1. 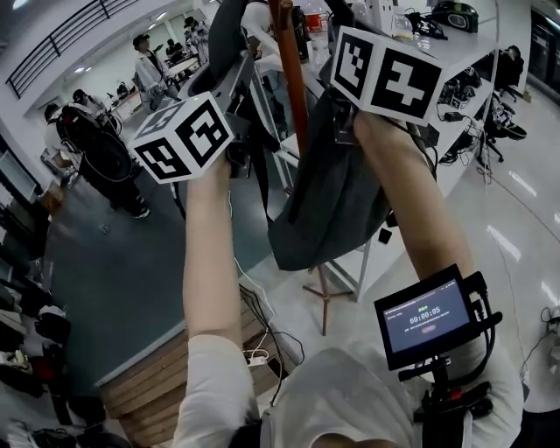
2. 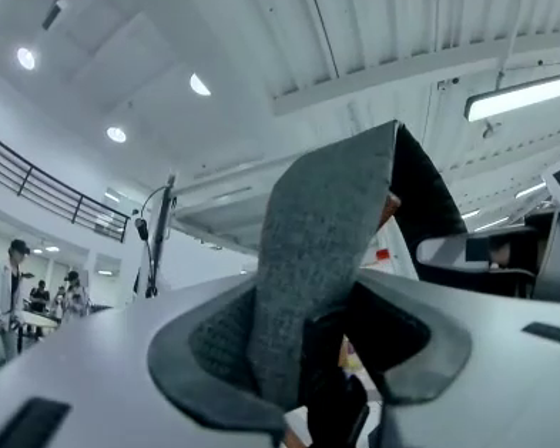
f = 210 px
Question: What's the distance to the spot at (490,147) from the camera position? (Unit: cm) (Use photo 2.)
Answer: 190.5

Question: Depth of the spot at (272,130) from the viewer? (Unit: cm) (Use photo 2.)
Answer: 136.8

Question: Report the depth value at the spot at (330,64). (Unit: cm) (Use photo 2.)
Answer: 107.1

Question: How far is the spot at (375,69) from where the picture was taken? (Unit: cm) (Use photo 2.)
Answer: 105.7

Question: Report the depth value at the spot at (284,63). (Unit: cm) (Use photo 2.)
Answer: 107.1

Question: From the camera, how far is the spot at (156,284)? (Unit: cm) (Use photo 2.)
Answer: 50.6

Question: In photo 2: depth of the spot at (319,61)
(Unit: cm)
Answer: 106.2

